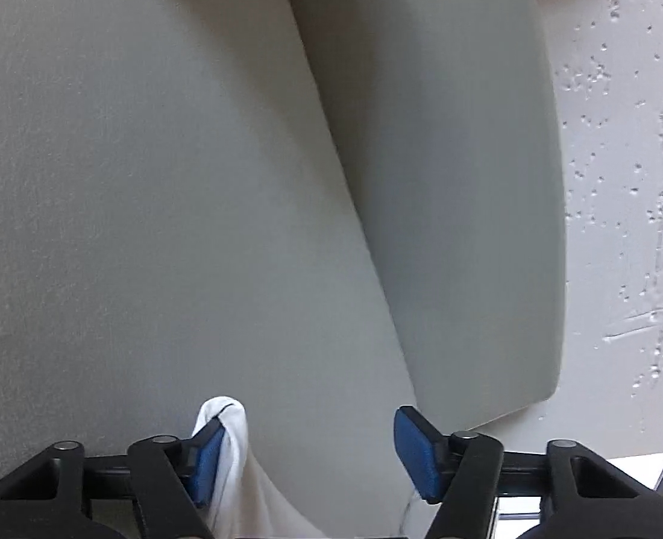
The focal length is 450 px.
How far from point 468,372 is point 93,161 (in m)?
0.537

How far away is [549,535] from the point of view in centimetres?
5.5

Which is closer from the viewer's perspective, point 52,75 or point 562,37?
point 52,75

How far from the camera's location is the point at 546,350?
572mm

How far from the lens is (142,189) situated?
14.3 centimetres

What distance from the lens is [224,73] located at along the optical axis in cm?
20.9

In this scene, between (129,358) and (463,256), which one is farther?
(463,256)

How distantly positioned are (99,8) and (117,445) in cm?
14.5

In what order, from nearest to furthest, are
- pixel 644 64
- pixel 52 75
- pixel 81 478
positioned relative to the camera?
pixel 81 478
pixel 52 75
pixel 644 64

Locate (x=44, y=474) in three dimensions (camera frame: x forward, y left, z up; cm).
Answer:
(7.3, 6.2, -4.3)

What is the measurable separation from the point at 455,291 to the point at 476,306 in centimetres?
3.7

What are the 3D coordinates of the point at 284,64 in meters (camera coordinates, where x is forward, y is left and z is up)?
(0.297, 0.033, 0.149)

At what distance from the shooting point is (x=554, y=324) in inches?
21.86

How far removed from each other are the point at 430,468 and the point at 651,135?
64.0 centimetres

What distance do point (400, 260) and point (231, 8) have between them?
32.3 cm

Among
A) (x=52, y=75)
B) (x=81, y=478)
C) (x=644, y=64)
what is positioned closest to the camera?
(x=81, y=478)

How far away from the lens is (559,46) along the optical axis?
0.480m

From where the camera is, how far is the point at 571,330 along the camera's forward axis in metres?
0.687

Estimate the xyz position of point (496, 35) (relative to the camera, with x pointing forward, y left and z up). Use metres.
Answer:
(0.384, -0.166, 0.240)

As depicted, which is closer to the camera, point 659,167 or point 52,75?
point 52,75

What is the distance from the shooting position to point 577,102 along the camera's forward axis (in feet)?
1.681

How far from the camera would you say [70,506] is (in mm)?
60

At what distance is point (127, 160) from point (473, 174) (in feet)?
1.247
